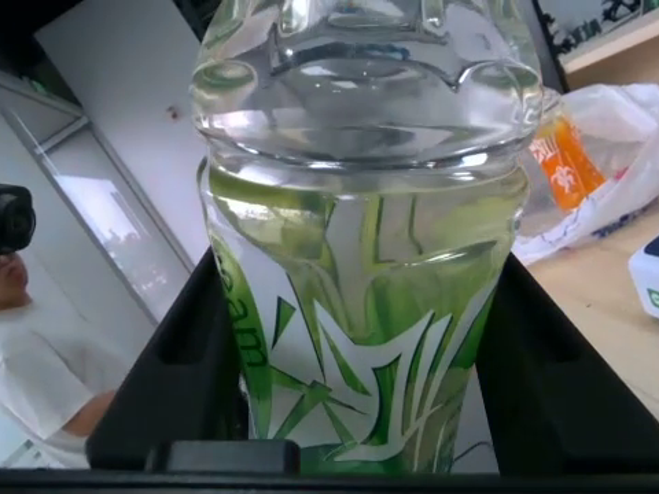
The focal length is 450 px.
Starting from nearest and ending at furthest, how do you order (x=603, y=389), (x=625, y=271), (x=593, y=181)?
1. (x=603, y=389)
2. (x=625, y=271)
3. (x=593, y=181)

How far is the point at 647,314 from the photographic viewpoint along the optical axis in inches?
15.46

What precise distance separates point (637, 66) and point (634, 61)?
11 millimetres

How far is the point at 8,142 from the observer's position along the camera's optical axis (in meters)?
2.35

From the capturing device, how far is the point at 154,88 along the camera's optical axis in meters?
3.49

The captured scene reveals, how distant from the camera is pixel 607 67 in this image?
33.03 inches

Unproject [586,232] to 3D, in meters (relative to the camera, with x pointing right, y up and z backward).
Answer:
(0.315, 0.018, -0.549)

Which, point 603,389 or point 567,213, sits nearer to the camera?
point 603,389

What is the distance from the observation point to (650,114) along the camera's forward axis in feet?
1.88

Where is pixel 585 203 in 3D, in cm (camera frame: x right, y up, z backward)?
(31.1, 5.3, -54.5)

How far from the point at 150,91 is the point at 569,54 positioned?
3.38 meters

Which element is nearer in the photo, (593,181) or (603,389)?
(603,389)

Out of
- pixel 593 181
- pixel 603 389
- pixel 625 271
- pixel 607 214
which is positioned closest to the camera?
pixel 603 389

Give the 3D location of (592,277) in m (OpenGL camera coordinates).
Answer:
(0.289, -0.034, -0.493)

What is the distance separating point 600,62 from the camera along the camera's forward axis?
0.83m

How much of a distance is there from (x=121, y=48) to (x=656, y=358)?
12.945 ft

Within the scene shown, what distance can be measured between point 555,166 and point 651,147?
0.395 feet

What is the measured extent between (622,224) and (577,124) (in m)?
0.20

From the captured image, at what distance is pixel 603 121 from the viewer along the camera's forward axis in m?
0.64

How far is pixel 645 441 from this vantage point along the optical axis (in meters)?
0.07

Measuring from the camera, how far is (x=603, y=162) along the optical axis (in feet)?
2.10

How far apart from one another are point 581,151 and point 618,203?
125 mm

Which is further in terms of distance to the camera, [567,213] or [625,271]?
[567,213]
